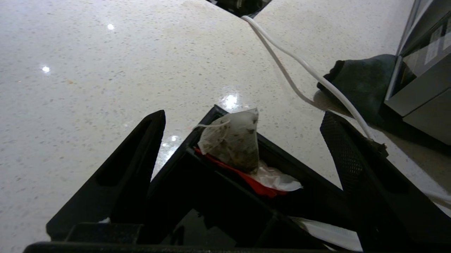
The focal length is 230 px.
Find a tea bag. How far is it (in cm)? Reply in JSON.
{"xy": [227, 141], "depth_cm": 14.9}
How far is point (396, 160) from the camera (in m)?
0.28
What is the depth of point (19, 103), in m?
0.25
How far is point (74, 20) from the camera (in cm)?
32.6
